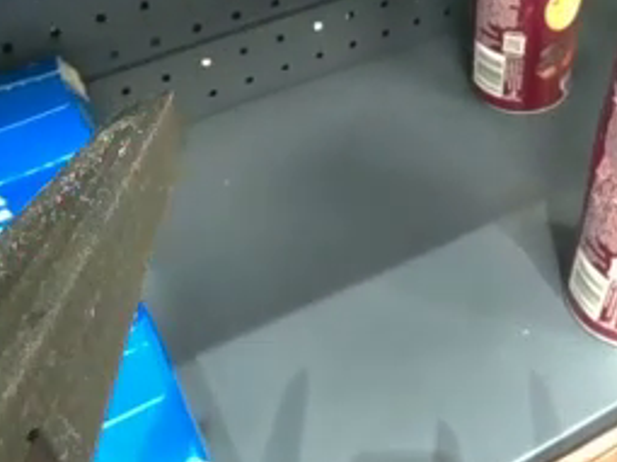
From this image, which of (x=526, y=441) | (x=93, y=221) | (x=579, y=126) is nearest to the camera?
(x=93, y=221)

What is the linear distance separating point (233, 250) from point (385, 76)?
6.70 inches

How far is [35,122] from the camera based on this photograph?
39.7cm

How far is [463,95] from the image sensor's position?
1.669 ft

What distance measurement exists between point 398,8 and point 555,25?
13.0 centimetres

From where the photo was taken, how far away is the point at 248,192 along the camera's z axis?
48.0 cm

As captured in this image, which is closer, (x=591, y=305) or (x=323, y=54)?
(x=591, y=305)

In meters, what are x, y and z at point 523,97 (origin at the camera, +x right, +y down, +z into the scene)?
(0.137, -0.083, 0.478)

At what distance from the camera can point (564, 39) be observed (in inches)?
17.53

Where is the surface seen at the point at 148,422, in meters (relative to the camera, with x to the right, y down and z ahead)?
(-0.051, 0.063, 0.279)

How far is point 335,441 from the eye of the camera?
371mm

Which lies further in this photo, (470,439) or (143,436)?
(470,439)

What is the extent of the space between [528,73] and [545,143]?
45mm

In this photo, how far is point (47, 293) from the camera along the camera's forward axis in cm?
9.1

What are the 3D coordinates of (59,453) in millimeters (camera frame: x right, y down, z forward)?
(-26, 24, 92)

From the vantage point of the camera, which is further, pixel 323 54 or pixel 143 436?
pixel 323 54

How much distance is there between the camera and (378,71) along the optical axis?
1.768ft

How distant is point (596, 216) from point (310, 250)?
166mm

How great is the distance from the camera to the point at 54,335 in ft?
0.29

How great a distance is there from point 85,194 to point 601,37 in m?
0.50

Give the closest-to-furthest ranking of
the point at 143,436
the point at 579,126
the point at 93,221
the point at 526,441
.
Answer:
the point at 93,221, the point at 143,436, the point at 526,441, the point at 579,126

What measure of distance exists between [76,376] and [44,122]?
323mm

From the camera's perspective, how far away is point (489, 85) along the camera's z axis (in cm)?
48.5
